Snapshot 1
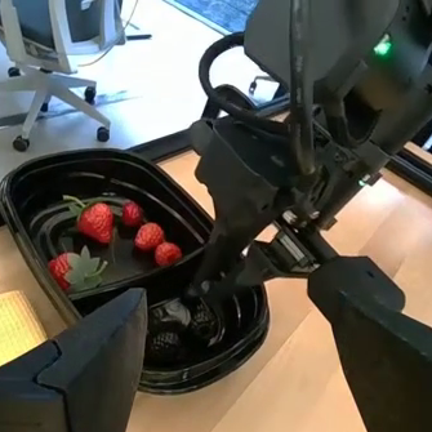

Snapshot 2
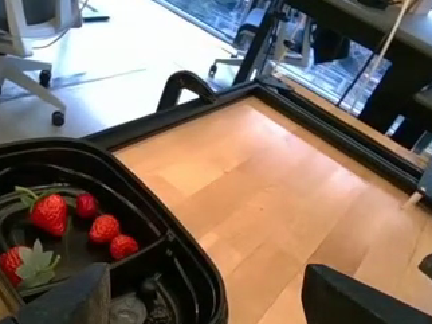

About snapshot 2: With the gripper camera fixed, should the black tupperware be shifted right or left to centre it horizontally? right
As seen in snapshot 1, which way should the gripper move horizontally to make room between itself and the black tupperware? right
